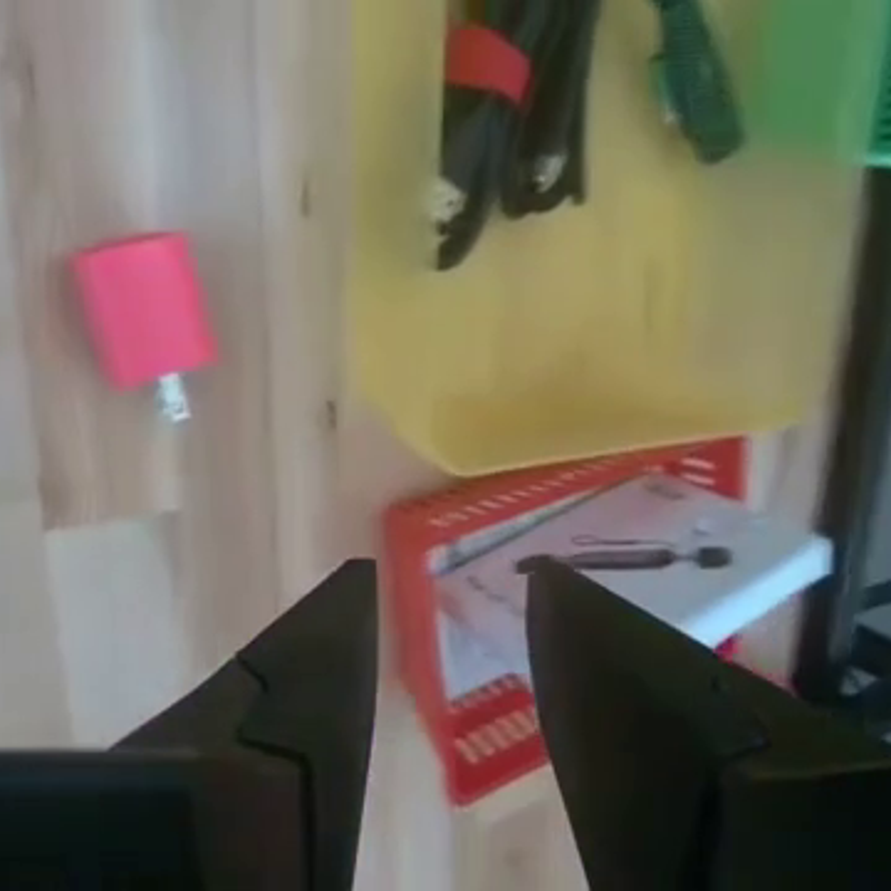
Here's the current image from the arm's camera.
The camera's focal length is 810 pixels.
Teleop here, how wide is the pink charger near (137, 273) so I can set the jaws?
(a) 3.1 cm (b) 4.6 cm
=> a
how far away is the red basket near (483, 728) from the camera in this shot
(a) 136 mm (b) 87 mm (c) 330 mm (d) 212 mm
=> c
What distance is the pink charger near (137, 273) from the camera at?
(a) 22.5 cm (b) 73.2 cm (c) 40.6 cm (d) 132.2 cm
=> a
